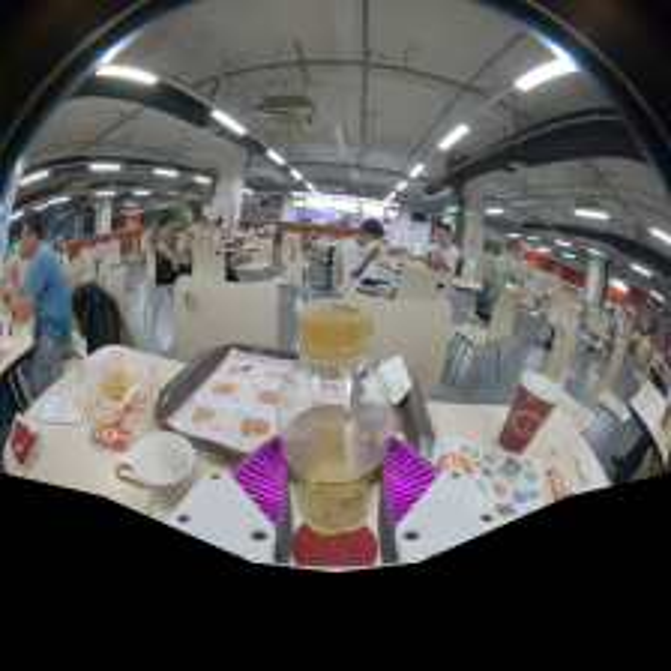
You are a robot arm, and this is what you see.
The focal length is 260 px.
Compute the depth of pixel (345, 339) in camera coordinates.
I'd estimate 9 cm.

Pixel (393, 334) vs pixel (408, 154): is the first one nearer the camera?
yes

Give an estimate of the distance between pixel (408, 154) and pixel (393, 127).
They're about 132 cm apart.

